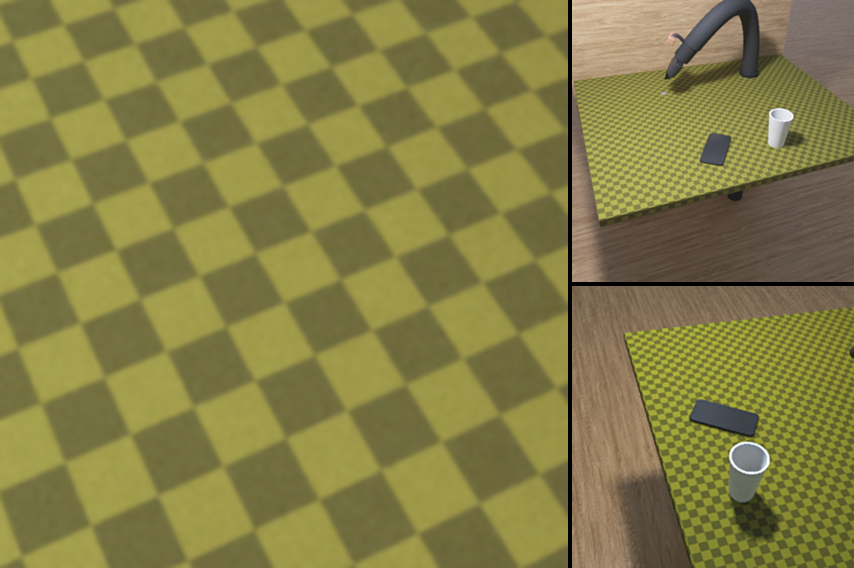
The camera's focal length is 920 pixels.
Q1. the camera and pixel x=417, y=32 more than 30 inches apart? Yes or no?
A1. no

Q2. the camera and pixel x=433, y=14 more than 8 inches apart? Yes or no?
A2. yes

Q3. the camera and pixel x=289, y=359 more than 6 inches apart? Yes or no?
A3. yes

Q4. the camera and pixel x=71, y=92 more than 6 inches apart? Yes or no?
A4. yes

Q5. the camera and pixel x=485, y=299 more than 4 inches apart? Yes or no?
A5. yes

